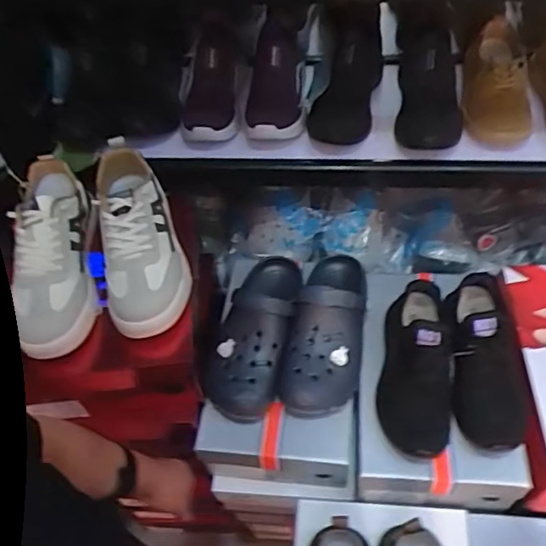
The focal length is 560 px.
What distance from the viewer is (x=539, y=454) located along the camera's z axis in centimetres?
67.8

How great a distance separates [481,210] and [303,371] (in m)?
0.519

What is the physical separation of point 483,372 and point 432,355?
0.064 meters

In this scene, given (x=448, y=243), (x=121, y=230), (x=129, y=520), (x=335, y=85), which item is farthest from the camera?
(x=448, y=243)

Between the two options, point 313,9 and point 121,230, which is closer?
point 121,230

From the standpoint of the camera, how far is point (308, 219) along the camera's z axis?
3.040 feet

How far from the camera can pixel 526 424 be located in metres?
0.687

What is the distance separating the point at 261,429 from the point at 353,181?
1.244ft

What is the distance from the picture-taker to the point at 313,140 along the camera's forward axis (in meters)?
0.849

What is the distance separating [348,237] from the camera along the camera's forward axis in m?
0.919

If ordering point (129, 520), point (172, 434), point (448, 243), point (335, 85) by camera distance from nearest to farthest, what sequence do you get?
1. point (129, 520)
2. point (172, 434)
3. point (335, 85)
4. point (448, 243)

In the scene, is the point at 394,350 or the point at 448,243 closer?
the point at 394,350

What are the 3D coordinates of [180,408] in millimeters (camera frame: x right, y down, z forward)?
(-123, 179, 747)

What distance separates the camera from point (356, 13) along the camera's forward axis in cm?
100.6

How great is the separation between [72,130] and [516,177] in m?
0.670

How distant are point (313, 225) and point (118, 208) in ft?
1.105

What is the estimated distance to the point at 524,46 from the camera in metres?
0.981

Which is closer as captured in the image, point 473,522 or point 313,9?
point 473,522

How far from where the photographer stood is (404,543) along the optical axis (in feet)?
2.314

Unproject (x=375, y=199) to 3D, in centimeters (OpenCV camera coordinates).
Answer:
(17.7, -12.7, 97.6)

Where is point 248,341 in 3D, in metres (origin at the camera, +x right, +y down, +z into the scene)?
(-0.033, 0.092, 0.761)

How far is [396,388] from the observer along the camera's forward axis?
28.70 inches
